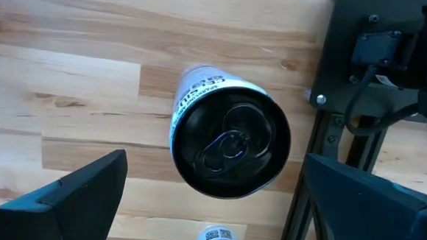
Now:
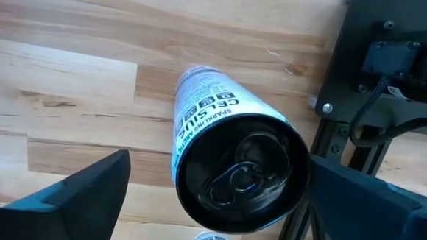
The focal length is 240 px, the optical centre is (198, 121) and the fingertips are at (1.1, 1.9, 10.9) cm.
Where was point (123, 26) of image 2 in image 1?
[126, 30]
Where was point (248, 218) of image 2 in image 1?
[238, 184]
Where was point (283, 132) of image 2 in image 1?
[266, 105]
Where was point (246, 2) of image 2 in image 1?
[239, 3]
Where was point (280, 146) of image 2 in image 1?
[262, 116]
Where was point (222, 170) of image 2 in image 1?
[212, 138]
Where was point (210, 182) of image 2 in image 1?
[202, 150]
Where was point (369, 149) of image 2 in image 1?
[366, 137]
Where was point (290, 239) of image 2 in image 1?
[293, 233]
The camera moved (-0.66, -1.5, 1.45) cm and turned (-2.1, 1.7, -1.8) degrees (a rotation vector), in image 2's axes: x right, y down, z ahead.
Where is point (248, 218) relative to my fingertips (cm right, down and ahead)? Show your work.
Match in image 1: (238, 184)
Lens distortion: small
With the camera's turn undone = (238, 184) rotated by (2.1, -1.7, 1.8) degrees = (229, 176)
Disparity in y = 176 - 218 = -42 px
Pixels from centre = 176 - 121 = 55 px
Depth = (focal length * move down - pixels from centre * move ahead) / disparity = (240 * (-1.5) - 55 * 1.45) / (-42) = (-360 - 79.75) / (-42) = -439.75 / (-42) = 10.5 cm
Right of the camera = (x - centre x) * depth / focal length = (248 - 198) * 10.5 / 240 = 2.2 cm
Down from the camera = (y - centre y) * depth / focal length = (218 - 121) * 10.5 / 240 = 4.2 cm
From the fingertips = (right, down, depth) - fingertips = (2.2, 4.2, 10.5) - (1.1, 1.9, 10.9) = (1.1, 2.3, -0.4) cm
Between the fingers? no
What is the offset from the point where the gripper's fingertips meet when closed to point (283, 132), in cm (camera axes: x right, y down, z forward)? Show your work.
Match in image 1: (266, 105)
Lens distortion: small
With the camera's turn undone = (266, 105) rotated by (2.1, -1.7, 1.8) degrees = (259, 98)
Disparity in y = 98 - 132 = -34 px
Pixels from centre = 98 - 121 = -23 px
Depth = (focal length * move down - pixels from centre * move ahead) / disparity = (240 * (-1.5) - (-23) * 1.45) / (-34) = (-360 - (-33.35)) / (-34) = -326.65 / (-34) = 9.6 cm
Right of the camera = (x - centre x) * depth / focal length = (283 - 198) * 9.6 / 240 = 3.4 cm
Down from the camera = (y - centre y) * depth / focal length = (132 - 121) * 9.6 / 240 = 0.4 cm
From the fingertips = (right, down, depth) - fingertips = (3.4, 0.4, 9.6) - (1.1, 1.9, 10.9) = (2.3, -1.5, -1.3) cm
Between the fingers? maybe
